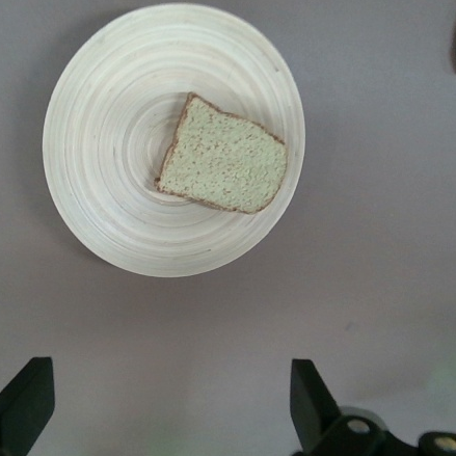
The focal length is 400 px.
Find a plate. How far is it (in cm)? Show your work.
Pixel: (122, 90)
Edges: (173, 4), (173, 276)
Apparent size = 276 - 4 = 272 px
Actual size ≈ 30.3 cm
Distance from the camera = focal length × actual size / apparent size = 400 × 30.3 / 272 = 44.6 cm
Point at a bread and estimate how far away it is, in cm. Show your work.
Pixel: (225, 163)
Edges: (173, 140), (282, 181)
Apparent size = √((282 - 173)² + (181 - 140)²) = 116 px
Actual size ≈ 14.2 cm
Distance from the camera = focal length × actual size / apparent size = 400 × 14.2 / 116 = 49.0 cm
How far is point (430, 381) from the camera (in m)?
0.824
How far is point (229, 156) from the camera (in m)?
0.476
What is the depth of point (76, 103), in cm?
40.9
